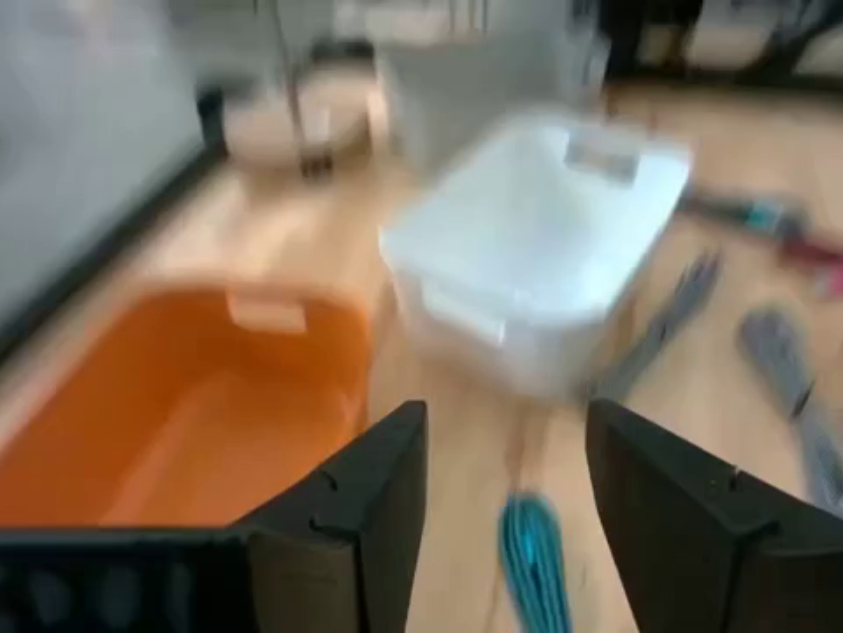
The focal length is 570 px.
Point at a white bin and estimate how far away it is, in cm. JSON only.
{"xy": [517, 248], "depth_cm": 39.1}
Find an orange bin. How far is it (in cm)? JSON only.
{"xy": [206, 405], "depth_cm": 32.4}
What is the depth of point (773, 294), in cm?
35.7
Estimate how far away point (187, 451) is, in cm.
30.7
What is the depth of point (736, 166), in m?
0.45
